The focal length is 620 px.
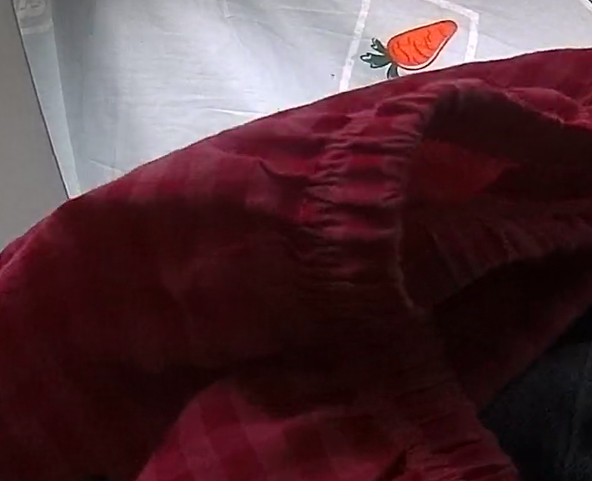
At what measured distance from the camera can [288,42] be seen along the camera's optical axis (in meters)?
0.437

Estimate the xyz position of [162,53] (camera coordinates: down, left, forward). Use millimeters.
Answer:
(-151, 106, 477)

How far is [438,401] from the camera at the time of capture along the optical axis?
11.5cm

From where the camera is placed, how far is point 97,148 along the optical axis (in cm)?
49.9

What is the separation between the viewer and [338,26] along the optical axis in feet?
1.374

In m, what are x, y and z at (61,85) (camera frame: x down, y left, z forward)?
(-0.136, 0.197, 0.493)

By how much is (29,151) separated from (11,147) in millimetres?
19

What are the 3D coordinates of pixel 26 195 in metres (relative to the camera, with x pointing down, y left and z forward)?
(-0.040, 0.211, 0.459)

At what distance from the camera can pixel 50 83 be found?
1.600 ft

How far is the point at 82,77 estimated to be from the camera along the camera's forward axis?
491 millimetres

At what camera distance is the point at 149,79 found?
1.590 feet

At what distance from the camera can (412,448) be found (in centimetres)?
11.3

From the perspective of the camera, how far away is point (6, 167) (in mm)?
445
